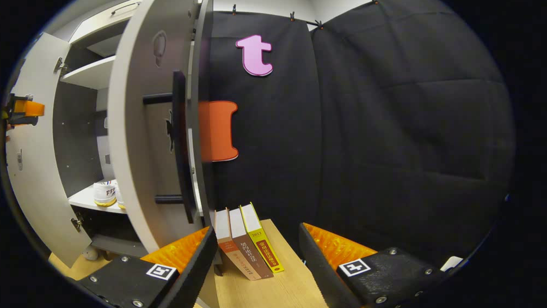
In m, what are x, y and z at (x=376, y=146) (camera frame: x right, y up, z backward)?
(0.484, 0.034, -0.709)

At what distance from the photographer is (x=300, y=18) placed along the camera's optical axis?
84.1 centimetres

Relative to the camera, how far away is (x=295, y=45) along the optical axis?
0.847m

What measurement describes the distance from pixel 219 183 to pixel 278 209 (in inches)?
14.73

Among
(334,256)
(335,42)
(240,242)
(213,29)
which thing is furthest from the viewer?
(335,42)

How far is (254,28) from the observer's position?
746 millimetres

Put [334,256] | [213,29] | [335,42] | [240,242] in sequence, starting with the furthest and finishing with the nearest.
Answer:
[335,42] → [213,29] → [240,242] → [334,256]

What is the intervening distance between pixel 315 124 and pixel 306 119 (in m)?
0.064

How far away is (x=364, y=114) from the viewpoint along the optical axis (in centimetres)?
74.1

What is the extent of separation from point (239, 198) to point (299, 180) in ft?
1.115

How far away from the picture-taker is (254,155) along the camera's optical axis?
0.847m

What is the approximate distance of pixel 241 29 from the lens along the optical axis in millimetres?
721

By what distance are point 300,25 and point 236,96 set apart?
75.8cm

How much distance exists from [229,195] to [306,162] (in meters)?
0.453

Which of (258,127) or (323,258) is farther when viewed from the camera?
(258,127)

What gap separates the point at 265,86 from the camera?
0.816 metres

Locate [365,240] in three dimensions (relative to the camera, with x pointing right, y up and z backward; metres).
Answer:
(0.514, -0.534, -0.736)

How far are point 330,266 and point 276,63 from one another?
971mm

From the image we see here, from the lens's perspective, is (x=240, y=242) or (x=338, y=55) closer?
(x=240, y=242)

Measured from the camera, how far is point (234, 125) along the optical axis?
794 millimetres

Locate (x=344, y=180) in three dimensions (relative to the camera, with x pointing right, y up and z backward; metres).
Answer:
(0.392, -0.165, -0.891)

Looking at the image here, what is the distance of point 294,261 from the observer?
531 millimetres

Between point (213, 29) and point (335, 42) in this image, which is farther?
point (335, 42)
